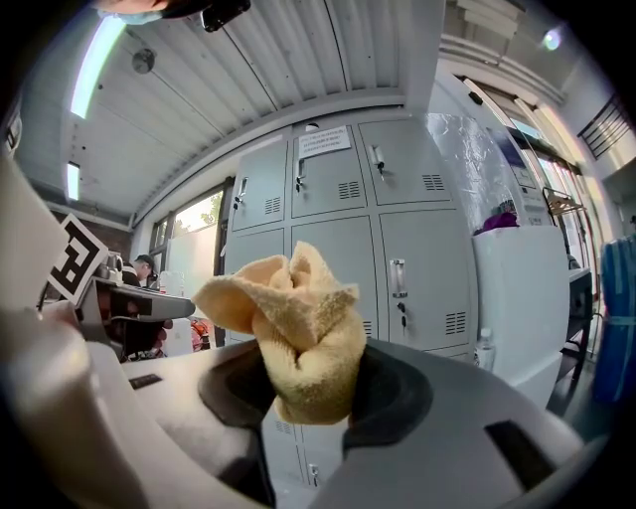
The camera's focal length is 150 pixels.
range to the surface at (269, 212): 55.0 centimetres
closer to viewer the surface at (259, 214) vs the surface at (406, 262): the surface at (406, 262)
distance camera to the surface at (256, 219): 56.3 centimetres
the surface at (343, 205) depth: 47.3 centimetres
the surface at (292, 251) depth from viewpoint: 49.6 centimetres
